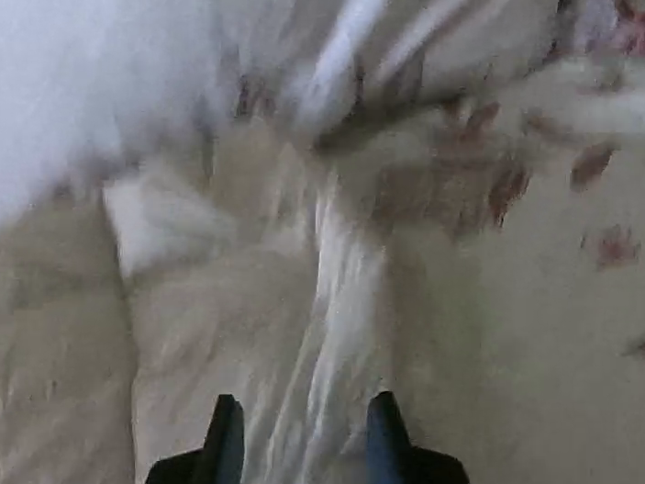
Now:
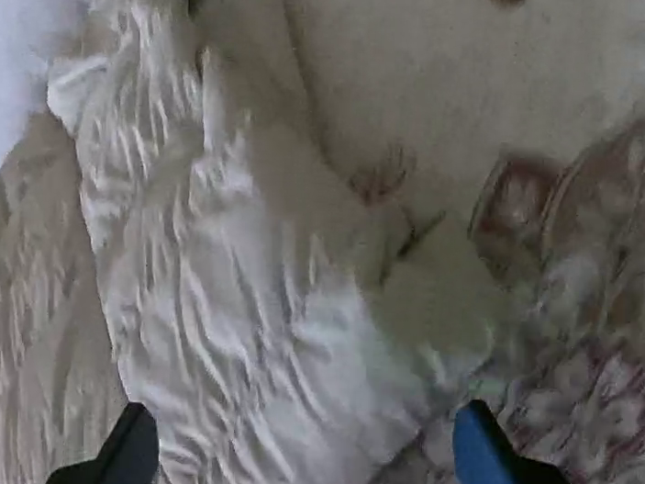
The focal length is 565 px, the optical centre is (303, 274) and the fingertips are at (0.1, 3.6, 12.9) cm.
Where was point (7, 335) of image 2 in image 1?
out of view
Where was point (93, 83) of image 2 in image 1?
[203, 246]
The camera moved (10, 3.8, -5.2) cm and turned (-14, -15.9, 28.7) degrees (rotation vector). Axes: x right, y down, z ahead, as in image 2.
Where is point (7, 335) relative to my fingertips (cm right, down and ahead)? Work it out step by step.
In image 1: out of view, so can't triangulate
Depth ≈ 22.3 cm
Right of the camera ≈ -13.0 cm
Down from the camera ≈ 2.7 cm
Offset = (right, down, depth) − fingertips = (-13.0, 2.7, 22.3) − (0.1, 3.6, 12.9) = (-13.1, -0.9, 9.4) cm
Between the fingers? no
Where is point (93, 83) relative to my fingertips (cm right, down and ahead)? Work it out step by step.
In image 1: (203, 246)
Lens distortion: too large to triangulate
Depth ≈ 22.9 cm
Right of the camera ≈ -9.4 cm
Down from the camera ≈ -8.5 cm
Offset = (right, down, depth) − fingertips = (-9.4, -8.5, 22.9) − (0.1, 3.6, 12.9) = (-9.5, -12.1, 10.0) cm
Between the fingers? no
